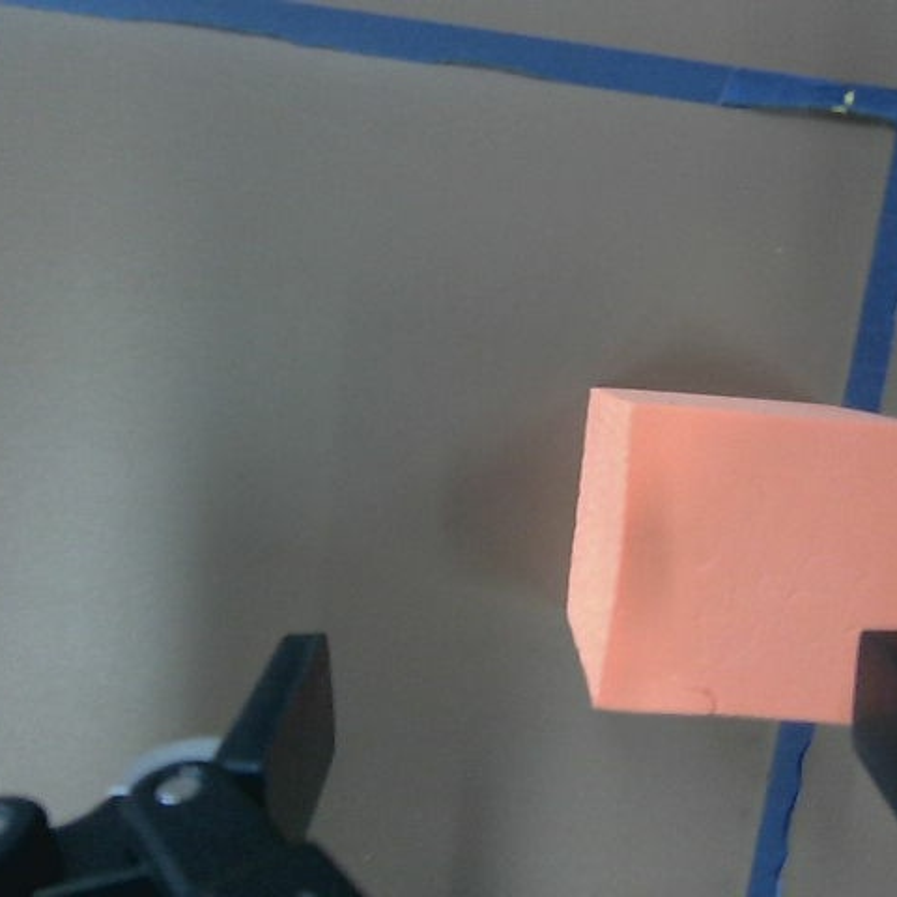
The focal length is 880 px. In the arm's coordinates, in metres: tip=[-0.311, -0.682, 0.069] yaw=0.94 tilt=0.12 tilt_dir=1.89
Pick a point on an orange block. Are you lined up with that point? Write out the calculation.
Orange block: pixel (757, 559)
Going straight down, the gripper lands at: (572, 605)
Error right in the image ≈ 0.034 m
Error up in the image ≈ 0.015 m
Image right, in the arm's axes = (cos(yaw), sin(yaw)) = (cos(0.94), sin(0.94)) = (0.590, 0.808)
Image up, in the arm's axes = (-sin(yaw), cos(yaw)) = (-0.808, 0.590)
Move = error right · image right + error up · image up = 0.034 · (0.590, 0.808) + 0.015 · (-0.808, 0.590) = (0.008, 0.036) m
Goal = tip + move = (-0.311, -0.682) + (0.008, 0.036) = (-0.303, -0.646) m
Length of the move = √(0.008² + 0.036²) = 0.037 m
Lined up (within 0.02 m)? 0.037 ≥ 0.02, so no
